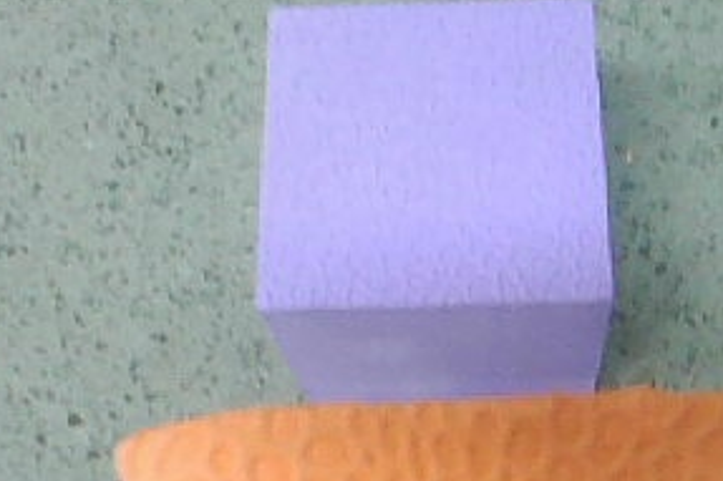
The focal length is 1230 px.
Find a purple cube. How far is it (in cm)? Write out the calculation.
Pixel: (437, 250)
Edge pixels: (261, 207), (606, 193)
Size in the image = sqrt((606 - 261)**2 + (207 - 193)**2) = 345 px
Real size ~ 6.0 cm
Distance from the camera = focal length * real size / size in the image = 1230 * 6.0 / 345 = 21.4 cm
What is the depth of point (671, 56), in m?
0.290
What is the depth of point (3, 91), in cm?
29.5
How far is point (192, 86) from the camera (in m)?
0.293
